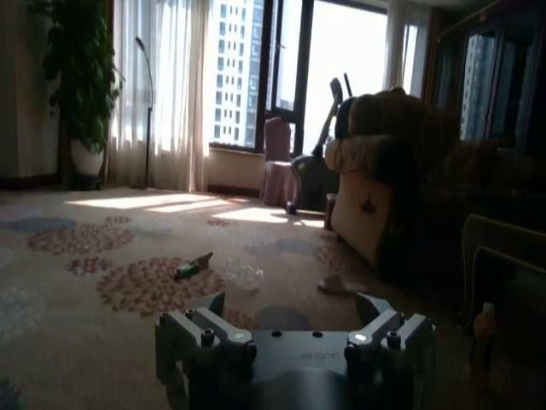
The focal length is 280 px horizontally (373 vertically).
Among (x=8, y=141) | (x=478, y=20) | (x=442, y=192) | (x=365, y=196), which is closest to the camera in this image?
(x=442, y=192)

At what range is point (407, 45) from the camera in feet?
13.736

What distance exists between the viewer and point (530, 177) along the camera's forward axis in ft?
5.619

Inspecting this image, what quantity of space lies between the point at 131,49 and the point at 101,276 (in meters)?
3.106

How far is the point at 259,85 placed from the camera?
161.94 inches

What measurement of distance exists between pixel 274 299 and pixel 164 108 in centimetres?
316.4

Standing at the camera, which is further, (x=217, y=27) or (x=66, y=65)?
(x=217, y=27)

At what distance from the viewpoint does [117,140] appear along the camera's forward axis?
369.7 centimetres

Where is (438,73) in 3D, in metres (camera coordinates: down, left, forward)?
(-1.453, -2.299, 3.980)

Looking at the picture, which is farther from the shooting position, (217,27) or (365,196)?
(217,27)

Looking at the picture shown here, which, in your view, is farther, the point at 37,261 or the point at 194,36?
the point at 194,36

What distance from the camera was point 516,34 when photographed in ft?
10.029

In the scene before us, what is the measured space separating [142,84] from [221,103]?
1.046 meters

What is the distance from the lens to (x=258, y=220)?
2744 millimetres

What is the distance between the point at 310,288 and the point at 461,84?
3504 millimetres

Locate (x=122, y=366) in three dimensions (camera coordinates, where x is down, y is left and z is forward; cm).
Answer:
(36.0, 47.1, 83.6)

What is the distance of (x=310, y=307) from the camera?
1.314m

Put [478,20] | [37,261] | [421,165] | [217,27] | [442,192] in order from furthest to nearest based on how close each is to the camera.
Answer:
[217,27] > [478,20] > [421,165] > [442,192] > [37,261]

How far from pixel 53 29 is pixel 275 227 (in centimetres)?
294.9

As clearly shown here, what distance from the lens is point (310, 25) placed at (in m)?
4.102

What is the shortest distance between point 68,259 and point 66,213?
37.64 inches

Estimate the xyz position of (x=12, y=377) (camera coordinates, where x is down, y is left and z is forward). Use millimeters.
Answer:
(347, 728, 761)

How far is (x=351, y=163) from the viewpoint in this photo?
74.32 inches
